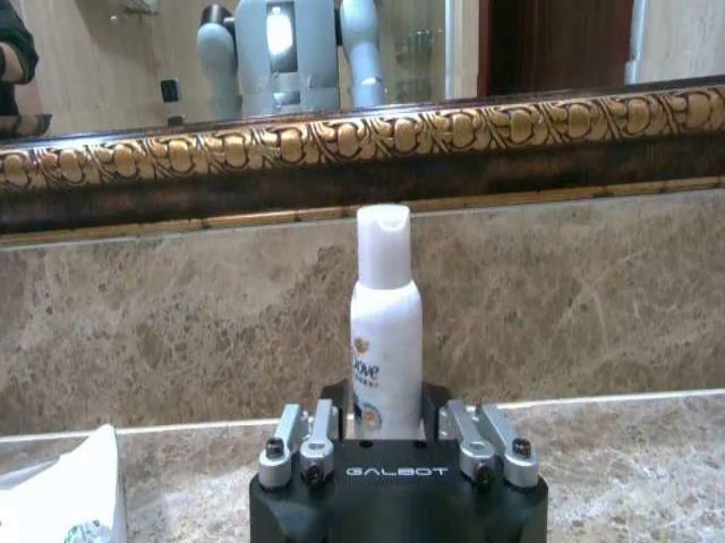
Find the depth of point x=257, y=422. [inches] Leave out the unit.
11.8
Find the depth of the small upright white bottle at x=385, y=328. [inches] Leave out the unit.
7.2
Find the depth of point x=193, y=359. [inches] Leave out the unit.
11.7
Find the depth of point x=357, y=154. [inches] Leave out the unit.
10.2
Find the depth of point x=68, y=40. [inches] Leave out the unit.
70.0
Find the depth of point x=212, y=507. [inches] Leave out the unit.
9.3
